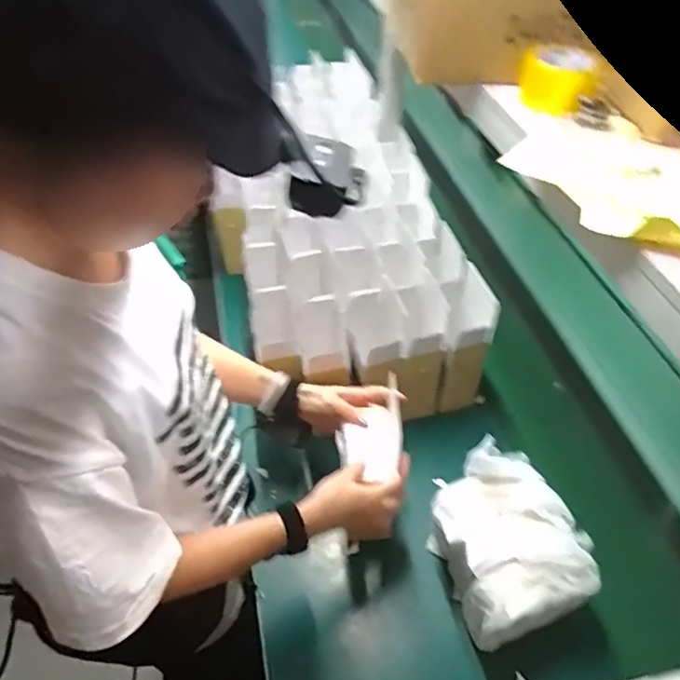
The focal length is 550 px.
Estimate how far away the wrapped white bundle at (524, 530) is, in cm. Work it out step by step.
Edge pixels: (474, 446), (558, 620)
True span ≈ 26.4 cm
Span in the image = √((558 - 474)² + (620 - 446)²) = 193 px
Depth = focal length · true span / span in the image = 550 · 26.4 / 193 = 75.2 cm
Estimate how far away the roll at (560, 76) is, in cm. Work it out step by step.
Edge pixels: (518, 80), (601, 81)
True span ≈ 11.4 cm
Span in the image = √((601 - 518)² + (81 - 80)²) = 83 px
Depth = focal length · true span / span in the image = 550 · 11.4 / 83 = 75.5 cm
